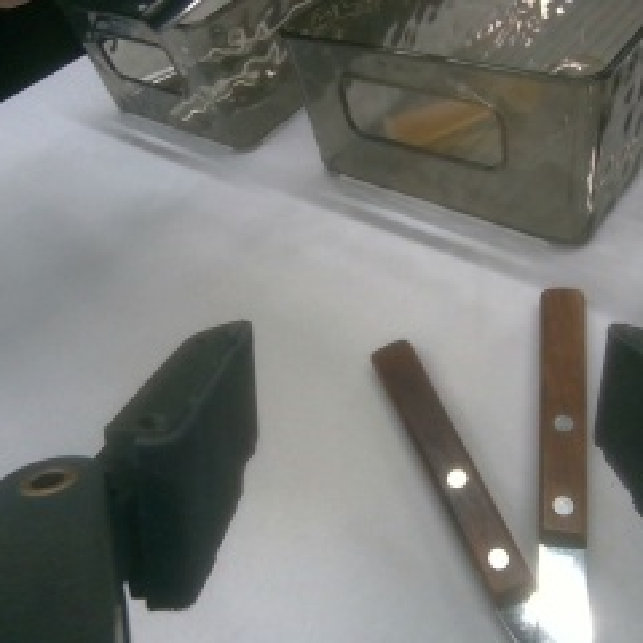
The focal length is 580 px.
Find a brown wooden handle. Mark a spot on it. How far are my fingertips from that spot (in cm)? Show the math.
Where the fingertips would meet: pixel (420, 355), depth ~ 11.2 cm
Brown wooden handle: pixel (486, 539), depth ~ 16.5 cm
Ahead = object depth - fingertip depth = 16.5 - 11.2 = 5.3 cm
Right of the fingertips ~ 2.3 cm
Down from the fingertips ~ 5.5 cm
Straight-line distance = sqrt(ahead**2 + right**2 + down**2) = sqrt(5.3**2 + 2.3**2 + 5.5**2) = 8.0 cm
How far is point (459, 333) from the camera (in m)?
0.228
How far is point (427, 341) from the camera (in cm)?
22.9
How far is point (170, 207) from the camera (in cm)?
32.7
